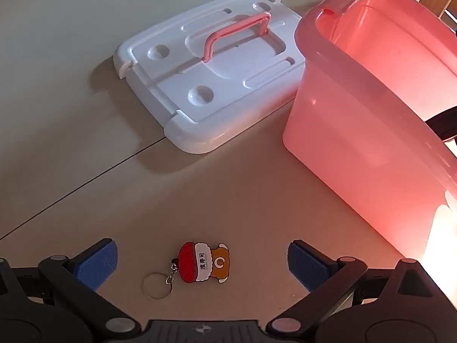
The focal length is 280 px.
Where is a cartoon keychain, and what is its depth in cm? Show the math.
Position in the image: (197, 262)
Edge pixels: (143, 279), (229, 256)
Apparent span = sqrt((229 - 143)^2 + (279 - 256)^2) = 89 px
True span: about 8.2 cm
Depth = focal length * true span / apparent span = 280 * 8.2 / 89 = 25.8 cm
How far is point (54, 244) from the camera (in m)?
0.255
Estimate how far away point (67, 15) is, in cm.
38.7
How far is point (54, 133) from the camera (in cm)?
30.2
